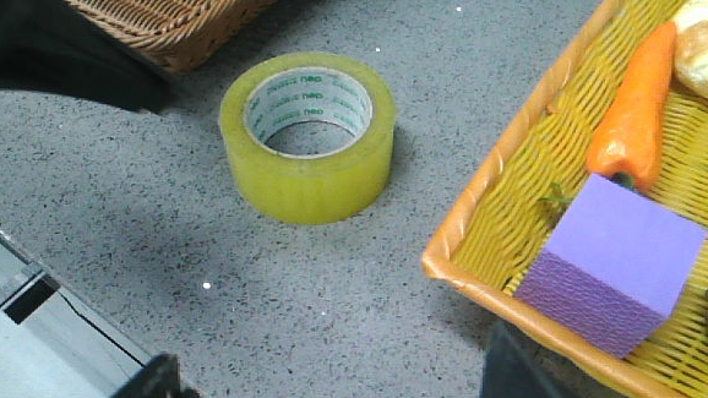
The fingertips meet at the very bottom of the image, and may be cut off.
need to line up on the brown basket at x=195, y=12, how much each way
[A] left 3.6 inches / down 2.5 inches
[B] left 3.6 inches / up 2.5 inches
[C] right 3.6 inches / up 2.5 inches
[D] right 3.6 inches / down 2.5 inches
B
Across and up/down, how far is the tape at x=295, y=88 from where the TCP is pointing?
[A] right 1.0 inches / up 0.6 inches
[B] left 1.0 inches / up 0.6 inches
B
What is the fingertip distance to the purple sponge?
[A] 5.6 inches
[B] 8.0 inches
[C] 4.0 inches
B
State whether the yellow basket at x=494, y=230 appears left or right of the gripper.
[A] left
[B] right
B
How far should I advance the hand so its fingertips are level with the yellow basket at x=494, y=230?
[A] 4.6 inches
[B] 8.1 inches
[C] 2.6 inches
[D] 14.3 inches
B
Work out how far the brown basket at x=195, y=12 is from the camera's viewpoint.
[A] 16.1 inches
[B] 29.2 inches
A
